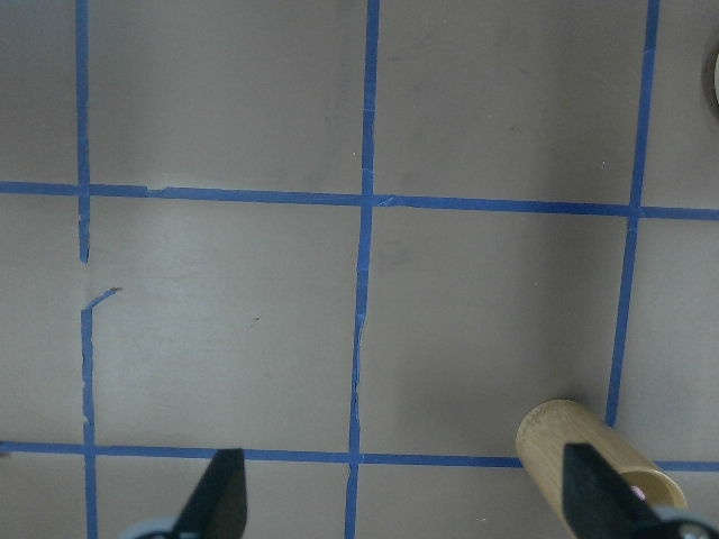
Prompt: What is the separation between the fingertips and the bamboo cup seen at (594, 456)? I need it in meters. Reply in plain English.
Response: From the end effector fingertips to the bamboo cup seen at (594, 456) it is 0.056 metres.

